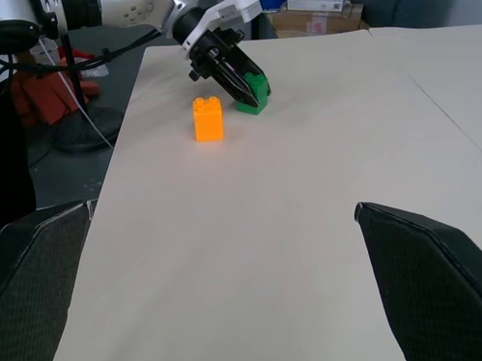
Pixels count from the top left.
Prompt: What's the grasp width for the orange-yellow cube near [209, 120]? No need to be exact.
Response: Around 3 centimetres

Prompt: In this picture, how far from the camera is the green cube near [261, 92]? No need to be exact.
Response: Around 46 centimetres

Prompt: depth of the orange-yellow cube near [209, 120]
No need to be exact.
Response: Around 42 centimetres

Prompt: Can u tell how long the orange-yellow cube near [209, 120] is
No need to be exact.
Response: Around 5 centimetres

